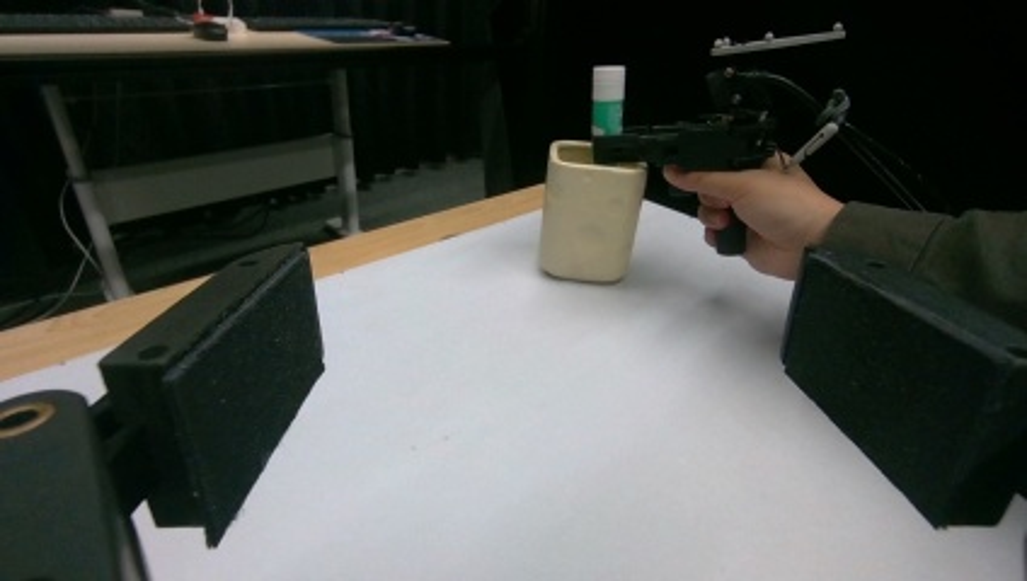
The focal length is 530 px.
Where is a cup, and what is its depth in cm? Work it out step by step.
Pixel: (594, 192)
Edge pixels: (581, 278), (597, 166)
Span in pixels = sqrt((597 - 581)^2 + (278 - 166)^2) = 113 px
Real span ≈ 10.0 cm
Depth = focal length * real span / span in pixels = 530 * 10.0 / 113 = 46.9 cm
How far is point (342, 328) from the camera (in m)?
0.39
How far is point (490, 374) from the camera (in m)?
0.36
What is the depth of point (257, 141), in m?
2.02
